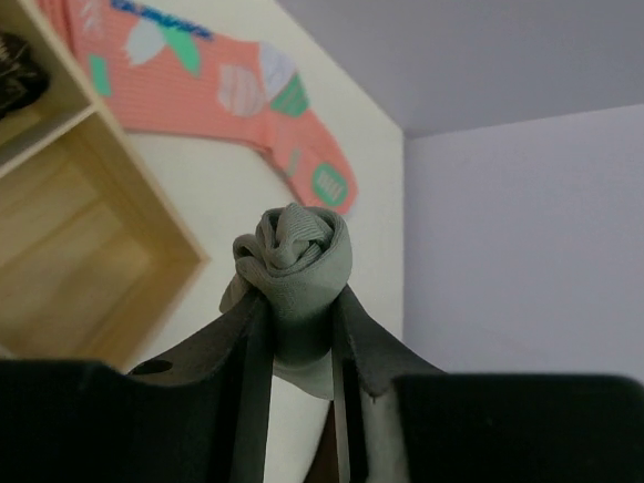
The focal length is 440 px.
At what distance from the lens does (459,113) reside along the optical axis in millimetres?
712

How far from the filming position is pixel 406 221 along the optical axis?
2.658 feet

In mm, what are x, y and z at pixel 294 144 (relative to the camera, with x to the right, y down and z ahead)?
(-28, -99, 441)

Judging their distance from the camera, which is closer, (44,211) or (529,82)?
(44,211)

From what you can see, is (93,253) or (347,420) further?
(93,253)

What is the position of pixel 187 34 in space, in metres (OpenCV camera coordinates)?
(-0.098, -0.151, 0.313)

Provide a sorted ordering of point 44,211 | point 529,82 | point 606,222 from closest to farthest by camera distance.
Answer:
1. point 44,211
2. point 529,82
3. point 606,222

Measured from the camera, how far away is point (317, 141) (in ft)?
1.549

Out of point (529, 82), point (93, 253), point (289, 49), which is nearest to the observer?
point (93, 253)

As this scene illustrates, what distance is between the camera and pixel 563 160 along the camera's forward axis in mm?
693

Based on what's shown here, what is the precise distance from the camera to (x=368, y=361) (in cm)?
7.9

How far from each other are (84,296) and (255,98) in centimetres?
21.6

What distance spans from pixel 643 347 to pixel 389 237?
1.296 ft

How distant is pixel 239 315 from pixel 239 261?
29 mm

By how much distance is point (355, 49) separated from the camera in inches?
21.17

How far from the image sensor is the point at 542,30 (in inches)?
18.97

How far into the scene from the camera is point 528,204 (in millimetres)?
712

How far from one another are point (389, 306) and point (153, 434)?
0.684 m

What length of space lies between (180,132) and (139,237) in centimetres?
8.5

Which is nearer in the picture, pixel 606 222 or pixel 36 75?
pixel 36 75

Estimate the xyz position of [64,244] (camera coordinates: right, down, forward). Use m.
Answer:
(-0.145, 0.002, 0.242)

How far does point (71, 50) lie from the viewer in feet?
0.772

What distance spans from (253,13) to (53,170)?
0.864 feet
